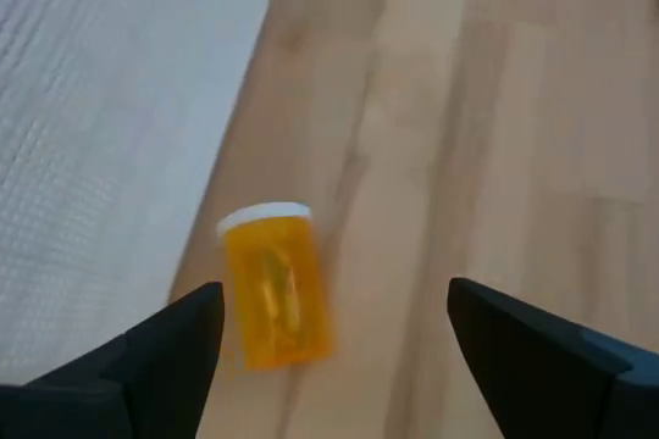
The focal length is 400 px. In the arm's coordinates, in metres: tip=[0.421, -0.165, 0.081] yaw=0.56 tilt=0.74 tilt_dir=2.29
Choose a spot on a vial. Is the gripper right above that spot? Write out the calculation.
Vial: pixel (273, 299)
Where the gripper would land: (343, 324)
Gap right in the picture ~ -0.027 m
Gap up in the picture ~ 0.009 m
Picture right, in the arm's axes = (cos(yaw), sin(yaw)) = (cos(0.56), sin(0.56)) = (0.847, 0.531)
Picture up, in the arm's axes = (-sin(yaw), cos(yaw)) = (-0.531, 0.847)
Move = gap right * picture right + gap up * picture up = -0.027 * (0.847, 0.531) + 0.009 * (-0.531, 0.847) = (-0.028, -0.007) m
Target = tip + move = (0.421, -0.165) + (-0.028, -0.007) = (0.393, -0.172) m
Distance to move = sqrt((-0.028)**2 + (-0.007)**2) = 0.029 m
Lined up (within 0.02 m)? 0.029 >= 0.02, so no
